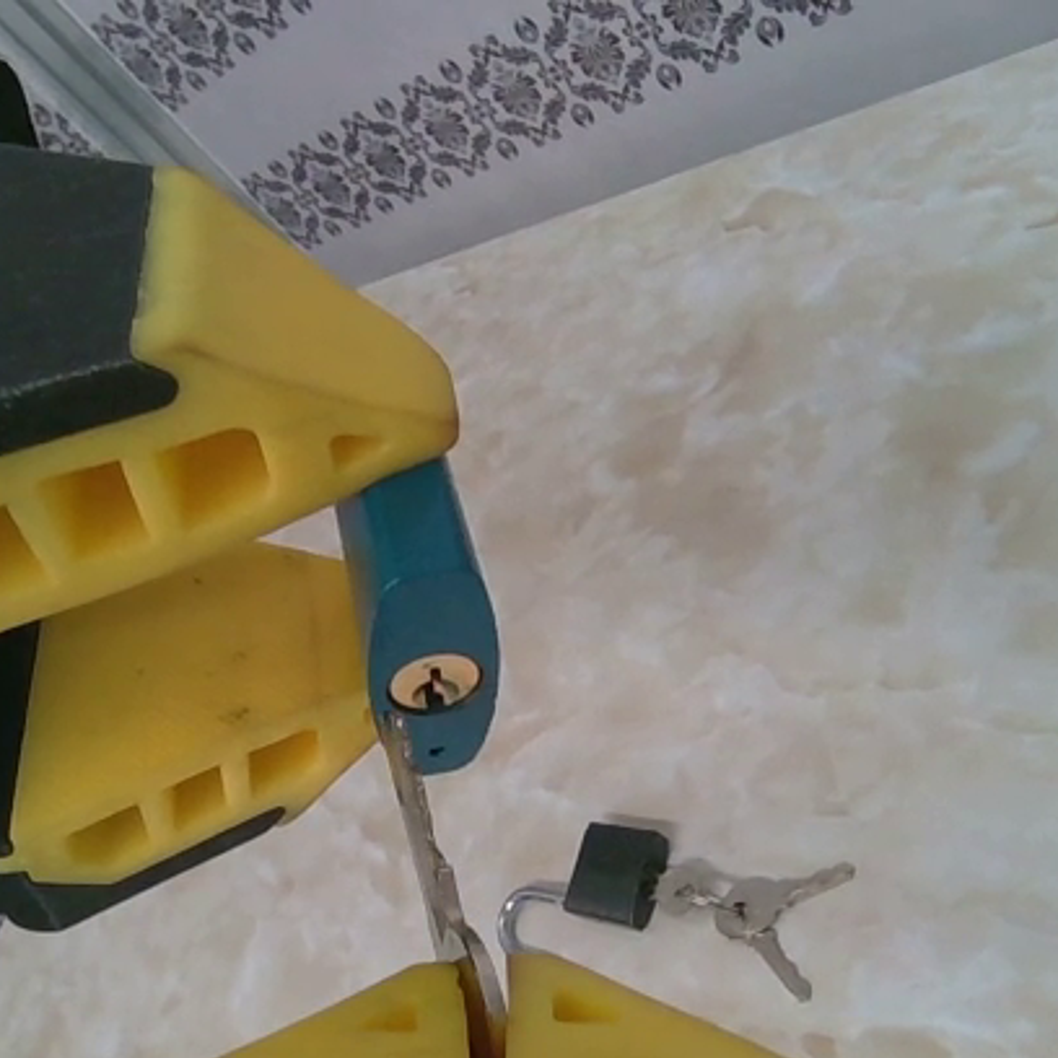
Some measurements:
I'm wondering whether the small black padlock at (x=621, y=875) is less wide than 6 cm. True or false?
=> true
camera to the small black padlock at (x=621, y=875) distance pls
Give it in centimeters. Roughly is fine. Leave out the unit.
=> 33
